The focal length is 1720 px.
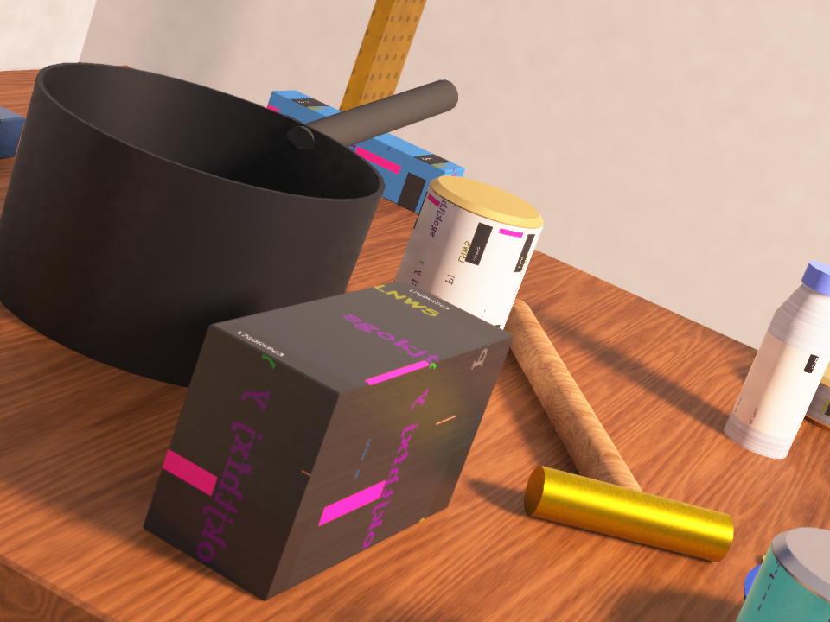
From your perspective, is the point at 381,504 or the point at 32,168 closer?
the point at 381,504

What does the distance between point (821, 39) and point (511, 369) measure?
2876 millimetres

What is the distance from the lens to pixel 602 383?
45.53 inches

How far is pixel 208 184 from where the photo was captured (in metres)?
0.86

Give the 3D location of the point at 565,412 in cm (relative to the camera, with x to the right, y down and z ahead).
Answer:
(8.8, 6.0, 101.2)

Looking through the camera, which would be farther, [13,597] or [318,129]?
[318,129]

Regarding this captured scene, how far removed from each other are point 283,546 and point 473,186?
407mm

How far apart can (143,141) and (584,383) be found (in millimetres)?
332

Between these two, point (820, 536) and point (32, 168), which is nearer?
point (820, 536)

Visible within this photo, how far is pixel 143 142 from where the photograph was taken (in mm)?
1044

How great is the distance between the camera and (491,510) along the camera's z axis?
888 millimetres

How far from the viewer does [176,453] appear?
28.60 inches

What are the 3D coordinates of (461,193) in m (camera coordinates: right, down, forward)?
(0.028, -0.071, 1.036)

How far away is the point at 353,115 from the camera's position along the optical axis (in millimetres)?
1076

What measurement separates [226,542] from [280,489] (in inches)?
1.46

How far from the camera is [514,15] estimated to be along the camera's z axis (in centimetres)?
405.7

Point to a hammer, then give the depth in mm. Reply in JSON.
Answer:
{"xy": [601, 463], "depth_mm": 944}

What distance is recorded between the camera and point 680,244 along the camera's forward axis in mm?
3988

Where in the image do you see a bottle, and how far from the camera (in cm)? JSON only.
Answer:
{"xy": [785, 369], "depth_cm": 111.2}
